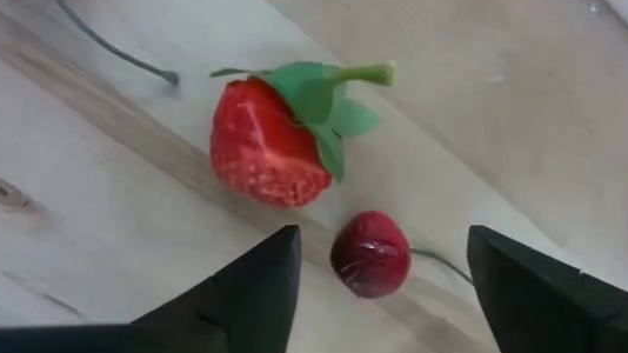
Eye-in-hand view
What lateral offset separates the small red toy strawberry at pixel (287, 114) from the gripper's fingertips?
2.6 cm left
